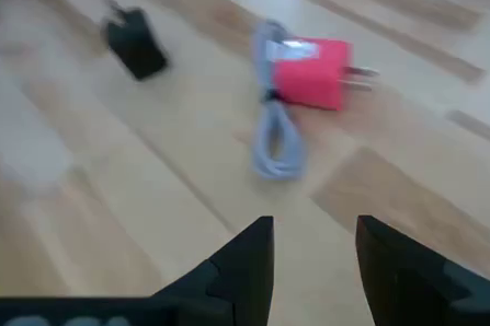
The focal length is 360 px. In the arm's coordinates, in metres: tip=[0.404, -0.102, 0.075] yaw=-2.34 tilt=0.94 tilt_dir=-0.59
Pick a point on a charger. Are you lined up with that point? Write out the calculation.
Charger: pixel (310, 55)
Spot straight below the gripper: (345, 293)
Offset right in the picture ≈ -0.004 m
Offset up in the picture ≈ 0.127 m
Picture right, in the arm's axes = (cos(yaw), sin(yaw)) = (cos(-2.34), sin(-2.34)) = (-0.696, -0.718)
Picture up, in the arm's axes = (-sin(yaw), cos(yaw)) = (0.718, -0.696)
Move = offset right * picture right + offset up * picture up = -0.004 * (-0.696, -0.718) + 0.127 * (0.718, -0.696) = (0.094, -0.086) m
Goal = tip + move = (0.404, -0.102) + (0.094, -0.086) = (0.498, -0.188) m
Length of the move = sqrt(0.094^2 + (-0.086)^2) = 0.127 m
Lined up (within 0.02 m)? 0.127 >= 0.02, so no
